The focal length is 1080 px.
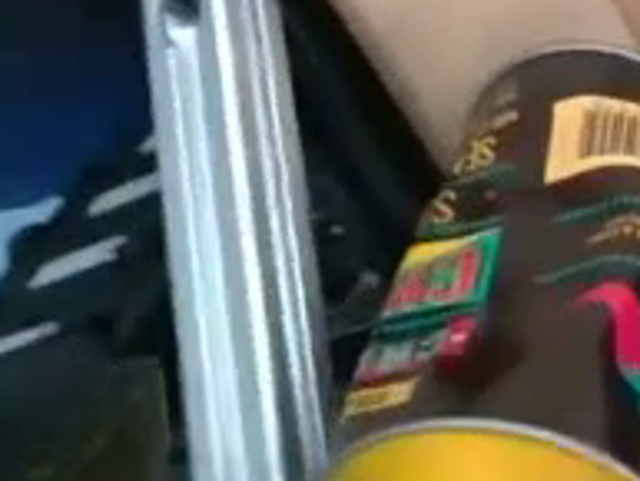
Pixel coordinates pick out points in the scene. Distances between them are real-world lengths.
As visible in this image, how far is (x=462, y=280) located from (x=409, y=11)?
73 millimetres

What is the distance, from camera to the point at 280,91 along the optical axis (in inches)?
7.89

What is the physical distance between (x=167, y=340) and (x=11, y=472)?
0.23 meters

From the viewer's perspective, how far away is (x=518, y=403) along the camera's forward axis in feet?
0.42

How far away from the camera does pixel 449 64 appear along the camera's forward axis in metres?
0.21

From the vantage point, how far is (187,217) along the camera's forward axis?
0.628 ft

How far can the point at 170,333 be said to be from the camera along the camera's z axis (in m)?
0.30

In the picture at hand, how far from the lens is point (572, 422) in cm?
12.6

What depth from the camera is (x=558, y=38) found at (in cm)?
19.7

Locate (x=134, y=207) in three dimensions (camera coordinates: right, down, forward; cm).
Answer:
(-6.5, -1.2, 38.0)

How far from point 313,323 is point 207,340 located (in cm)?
1.9

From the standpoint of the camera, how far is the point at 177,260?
192 millimetres

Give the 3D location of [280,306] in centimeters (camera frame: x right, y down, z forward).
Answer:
(-0.7, 1.1, 18.7)

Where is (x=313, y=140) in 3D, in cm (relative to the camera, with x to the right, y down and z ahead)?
(-0.1, -2.1, 22.4)

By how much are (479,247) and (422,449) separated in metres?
0.04

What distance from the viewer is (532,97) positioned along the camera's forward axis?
0.18 metres
